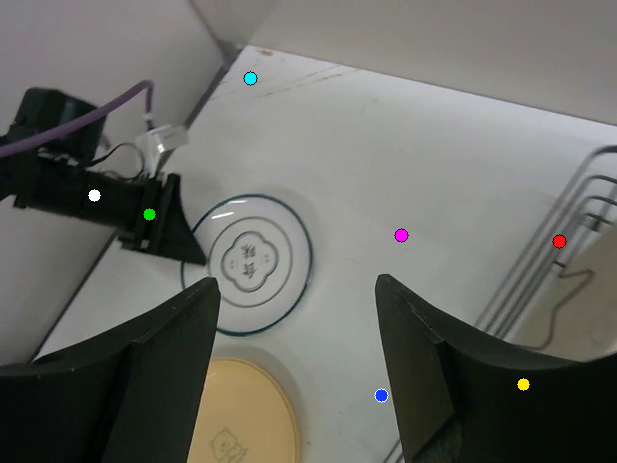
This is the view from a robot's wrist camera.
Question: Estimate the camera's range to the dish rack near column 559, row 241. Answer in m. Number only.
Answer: 0.398

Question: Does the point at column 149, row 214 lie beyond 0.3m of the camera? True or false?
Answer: True

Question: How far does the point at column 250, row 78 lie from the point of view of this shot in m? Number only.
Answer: 0.666

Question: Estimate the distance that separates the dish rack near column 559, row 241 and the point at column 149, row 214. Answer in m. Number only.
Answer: 0.446

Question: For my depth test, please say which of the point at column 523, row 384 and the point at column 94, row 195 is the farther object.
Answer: point at column 94, row 195

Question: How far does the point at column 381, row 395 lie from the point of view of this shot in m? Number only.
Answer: 0.410

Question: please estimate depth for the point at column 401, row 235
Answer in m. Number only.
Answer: 0.464

